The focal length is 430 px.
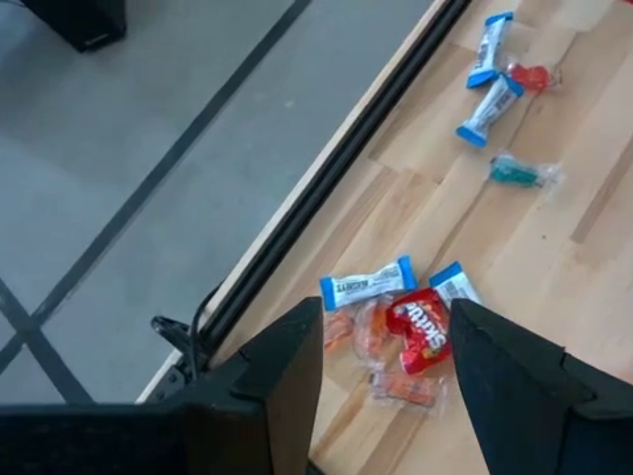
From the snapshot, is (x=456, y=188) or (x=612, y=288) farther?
(x=456, y=188)

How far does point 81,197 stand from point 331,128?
108.5 centimetres

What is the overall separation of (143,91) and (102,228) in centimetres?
63.5

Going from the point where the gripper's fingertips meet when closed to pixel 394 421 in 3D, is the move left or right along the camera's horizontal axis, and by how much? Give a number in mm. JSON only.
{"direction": "right", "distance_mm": 51}

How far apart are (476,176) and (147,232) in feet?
4.766

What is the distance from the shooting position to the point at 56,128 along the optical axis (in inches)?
79.38

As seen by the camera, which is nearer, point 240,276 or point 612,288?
point 612,288

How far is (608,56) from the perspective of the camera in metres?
0.420

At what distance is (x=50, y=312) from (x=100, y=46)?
1.265m

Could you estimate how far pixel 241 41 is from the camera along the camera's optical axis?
6.017 ft

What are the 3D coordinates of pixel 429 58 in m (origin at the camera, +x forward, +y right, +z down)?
(0.487, 0.131, -0.207)

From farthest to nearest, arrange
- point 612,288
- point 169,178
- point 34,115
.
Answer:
1. point 34,115
2. point 169,178
3. point 612,288

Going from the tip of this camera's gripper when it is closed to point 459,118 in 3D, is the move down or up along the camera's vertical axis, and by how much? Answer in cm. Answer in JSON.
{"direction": "up", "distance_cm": 14.9}

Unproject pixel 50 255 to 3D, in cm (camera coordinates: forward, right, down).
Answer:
(176.4, -104.8, 7.1)

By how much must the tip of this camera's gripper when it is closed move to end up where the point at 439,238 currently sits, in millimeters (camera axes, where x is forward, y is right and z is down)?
(306, 103, -19)

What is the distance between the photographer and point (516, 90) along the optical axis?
17.05 inches

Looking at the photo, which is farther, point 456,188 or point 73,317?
point 73,317

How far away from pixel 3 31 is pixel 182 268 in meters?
1.903

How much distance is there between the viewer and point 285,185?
1.495 meters

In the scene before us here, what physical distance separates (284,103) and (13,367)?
1.386 metres

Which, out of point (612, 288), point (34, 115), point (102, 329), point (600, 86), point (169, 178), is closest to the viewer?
point (612, 288)

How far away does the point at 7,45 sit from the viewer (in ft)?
7.694

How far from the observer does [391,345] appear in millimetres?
386

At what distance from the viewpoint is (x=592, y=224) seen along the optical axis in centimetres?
37.2

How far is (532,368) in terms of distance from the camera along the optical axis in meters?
0.066

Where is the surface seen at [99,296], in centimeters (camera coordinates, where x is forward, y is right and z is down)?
(161.3, -78.8, 21.5)

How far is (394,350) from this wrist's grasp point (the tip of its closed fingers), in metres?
0.295
